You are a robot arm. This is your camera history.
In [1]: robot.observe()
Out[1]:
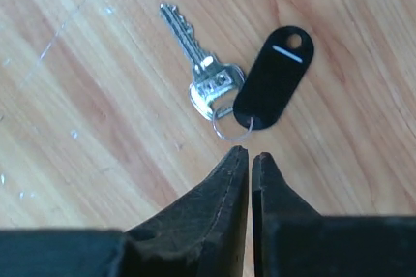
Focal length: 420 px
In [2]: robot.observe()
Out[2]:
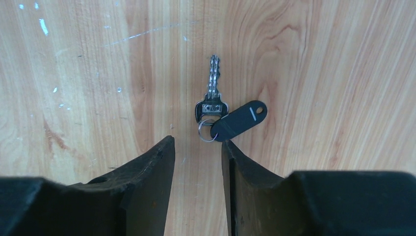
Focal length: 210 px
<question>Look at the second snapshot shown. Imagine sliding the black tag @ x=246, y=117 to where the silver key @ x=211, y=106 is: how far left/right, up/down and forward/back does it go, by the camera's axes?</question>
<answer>left by 1.1 inches, up by 0.3 inches and back by 0.2 inches</answer>
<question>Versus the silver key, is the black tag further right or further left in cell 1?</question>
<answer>right</answer>
